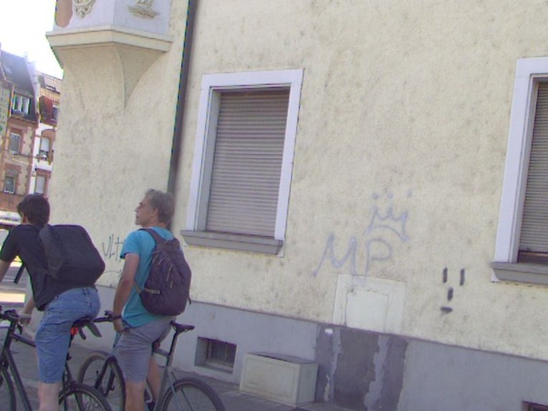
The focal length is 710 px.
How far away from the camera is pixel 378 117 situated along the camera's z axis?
7.63 m

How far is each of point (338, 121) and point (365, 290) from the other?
1824 mm

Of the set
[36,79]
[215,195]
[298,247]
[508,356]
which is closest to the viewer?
[508,356]

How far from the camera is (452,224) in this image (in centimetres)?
701

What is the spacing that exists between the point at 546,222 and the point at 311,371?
110 inches

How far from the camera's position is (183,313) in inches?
199

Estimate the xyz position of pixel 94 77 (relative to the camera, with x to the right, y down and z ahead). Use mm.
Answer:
(-2446, -1675, 10204)

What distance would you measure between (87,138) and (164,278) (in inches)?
231

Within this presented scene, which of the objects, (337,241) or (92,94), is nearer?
(337,241)

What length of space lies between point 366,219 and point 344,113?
1.17 metres

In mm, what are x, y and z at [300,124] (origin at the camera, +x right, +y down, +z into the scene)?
(327, -878, 8182)

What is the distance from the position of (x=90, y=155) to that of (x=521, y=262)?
6.24 m

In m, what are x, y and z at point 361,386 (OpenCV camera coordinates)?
(0.93, 1.82, 7.25)

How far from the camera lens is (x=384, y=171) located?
24.7 feet

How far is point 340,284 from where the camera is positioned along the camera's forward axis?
25.1ft

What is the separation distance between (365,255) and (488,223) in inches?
54.1

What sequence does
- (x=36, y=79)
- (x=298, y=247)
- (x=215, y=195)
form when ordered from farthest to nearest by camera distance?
(x=36, y=79)
(x=215, y=195)
(x=298, y=247)

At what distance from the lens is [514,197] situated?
668 cm

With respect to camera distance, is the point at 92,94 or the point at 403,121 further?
the point at 92,94

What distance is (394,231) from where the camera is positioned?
24.1ft

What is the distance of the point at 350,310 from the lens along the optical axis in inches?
297

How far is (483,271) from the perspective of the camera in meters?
6.76
